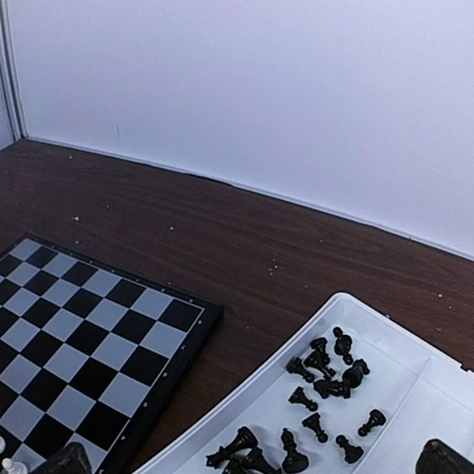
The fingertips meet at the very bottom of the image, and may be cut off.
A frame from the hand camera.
tool tip to the white pawn @ (x=10, y=466) along axis = 7.6 centimetres
L/R of the white pawn @ (x=10, y=466) w.r.t. gripper = left
the white divided tray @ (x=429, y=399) separation from fingertips = 27.3 centimetres
forward distance from the gripper tips along the tool axis to the black-and-pale chequered board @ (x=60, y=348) = 18.9 centimetres
left or right from the jaws to the black-and-pale chequered board = left
Aim at the white pawn @ (x=10, y=466) image vertical direction = down
